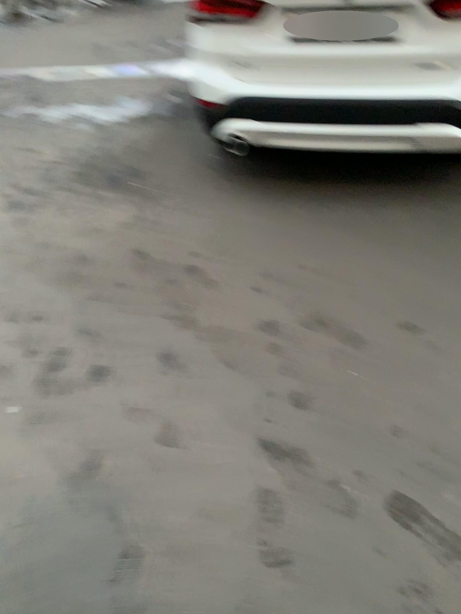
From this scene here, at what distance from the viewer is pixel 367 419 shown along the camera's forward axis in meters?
1.66

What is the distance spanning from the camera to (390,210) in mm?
2750

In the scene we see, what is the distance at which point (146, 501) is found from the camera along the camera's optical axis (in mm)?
1480

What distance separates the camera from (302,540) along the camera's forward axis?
4.50 feet

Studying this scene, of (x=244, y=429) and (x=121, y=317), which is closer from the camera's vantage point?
(x=244, y=429)

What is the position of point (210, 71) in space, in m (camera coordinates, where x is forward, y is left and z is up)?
(2.72, 0.10, 1.20)

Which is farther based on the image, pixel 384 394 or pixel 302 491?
pixel 384 394

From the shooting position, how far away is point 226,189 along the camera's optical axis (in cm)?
305

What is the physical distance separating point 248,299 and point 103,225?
99 centimetres

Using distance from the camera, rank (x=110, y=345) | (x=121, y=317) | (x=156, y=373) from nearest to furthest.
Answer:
(x=156, y=373)
(x=110, y=345)
(x=121, y=317)

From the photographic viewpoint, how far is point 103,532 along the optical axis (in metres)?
1.42

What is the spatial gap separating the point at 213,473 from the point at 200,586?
1.01 feet

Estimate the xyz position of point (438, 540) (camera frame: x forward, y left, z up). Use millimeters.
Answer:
(1350, -514, -575)

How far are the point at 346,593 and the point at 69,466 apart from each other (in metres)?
0.83

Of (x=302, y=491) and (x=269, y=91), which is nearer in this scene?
(x=302, y=491)

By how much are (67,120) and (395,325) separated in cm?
324

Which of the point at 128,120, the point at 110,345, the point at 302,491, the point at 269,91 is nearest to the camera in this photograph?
the point at 302,491

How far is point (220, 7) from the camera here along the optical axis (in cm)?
255

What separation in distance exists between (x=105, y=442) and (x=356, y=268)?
128 cm

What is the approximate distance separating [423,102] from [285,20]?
0.75m

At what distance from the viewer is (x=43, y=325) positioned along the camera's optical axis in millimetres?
2111

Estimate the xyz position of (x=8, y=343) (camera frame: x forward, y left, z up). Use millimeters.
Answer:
(2035, 835, -135)

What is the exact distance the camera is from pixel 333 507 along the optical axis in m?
1.44
